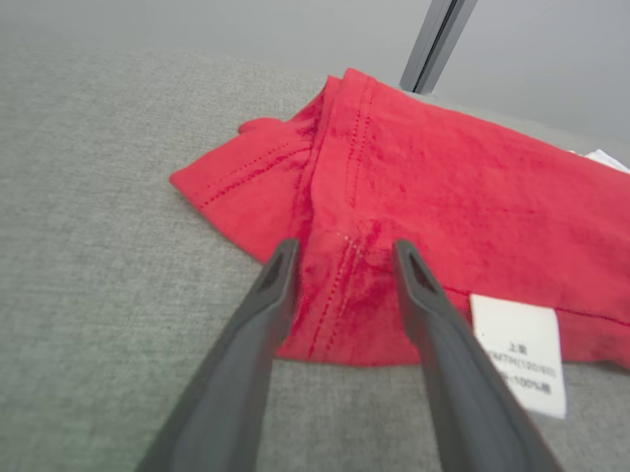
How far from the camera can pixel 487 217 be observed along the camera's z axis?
0.407ft

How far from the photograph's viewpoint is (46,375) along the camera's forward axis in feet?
0.289

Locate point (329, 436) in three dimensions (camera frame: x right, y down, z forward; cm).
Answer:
(0.4, 5.4, 8.8)

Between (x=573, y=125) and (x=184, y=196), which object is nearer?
(x=184, y=196)

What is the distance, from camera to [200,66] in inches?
8.52

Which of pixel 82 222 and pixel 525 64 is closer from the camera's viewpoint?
pixel 82 222

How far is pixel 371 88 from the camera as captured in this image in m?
0.162

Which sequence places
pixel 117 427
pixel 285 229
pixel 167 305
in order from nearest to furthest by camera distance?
pixel 117 427 → pixel 167 305 → pixel 285 229

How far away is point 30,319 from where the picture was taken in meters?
0.096

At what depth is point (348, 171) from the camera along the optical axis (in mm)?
132

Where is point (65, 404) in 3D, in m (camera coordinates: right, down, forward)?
(-0.061, 0.041, 0.085)

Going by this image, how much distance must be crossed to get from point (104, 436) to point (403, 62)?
22.53 inches

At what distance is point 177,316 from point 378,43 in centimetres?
52.1

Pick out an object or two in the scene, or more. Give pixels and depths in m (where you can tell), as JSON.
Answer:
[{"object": "garment", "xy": [526, 216], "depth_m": 0.124}, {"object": "care label", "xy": [520, 354]}]

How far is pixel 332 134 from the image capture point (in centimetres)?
14.3

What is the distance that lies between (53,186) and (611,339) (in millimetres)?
213

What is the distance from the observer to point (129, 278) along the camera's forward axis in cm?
10.8

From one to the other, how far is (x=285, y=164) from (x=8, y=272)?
95 millimetres
